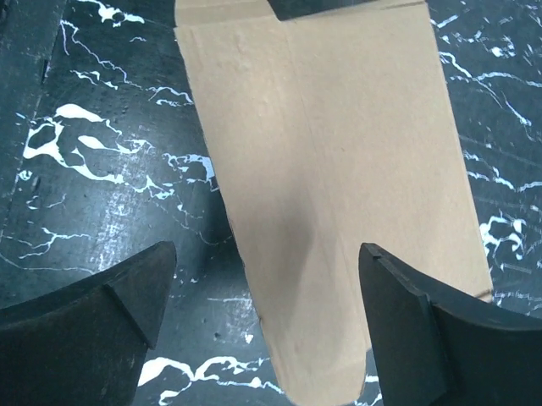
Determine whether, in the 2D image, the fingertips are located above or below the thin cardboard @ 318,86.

In the 2D image, the fingertips are below the thin cardboard @ 318,86.

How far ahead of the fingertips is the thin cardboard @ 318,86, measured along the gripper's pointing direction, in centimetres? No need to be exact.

It's 8 centimetres.

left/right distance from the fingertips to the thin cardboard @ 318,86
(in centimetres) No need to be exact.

Best guess: 3 centimetres to the right.

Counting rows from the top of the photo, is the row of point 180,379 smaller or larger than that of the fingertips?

The row number is larger for point 180,379.

